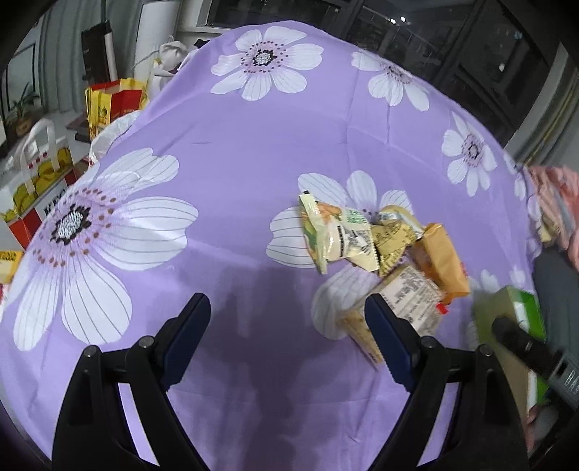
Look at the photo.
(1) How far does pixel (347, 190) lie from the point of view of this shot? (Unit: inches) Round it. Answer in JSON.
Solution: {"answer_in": 11}
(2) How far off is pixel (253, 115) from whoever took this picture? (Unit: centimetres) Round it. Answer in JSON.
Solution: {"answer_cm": 34}
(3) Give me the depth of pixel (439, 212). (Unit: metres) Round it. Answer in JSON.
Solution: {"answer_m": 0.35}
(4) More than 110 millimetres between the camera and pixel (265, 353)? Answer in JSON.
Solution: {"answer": true}
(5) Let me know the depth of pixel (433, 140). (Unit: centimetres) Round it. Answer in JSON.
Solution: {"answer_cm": 42}
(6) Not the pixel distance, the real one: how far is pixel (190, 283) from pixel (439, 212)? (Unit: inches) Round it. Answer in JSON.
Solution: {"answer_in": 16}
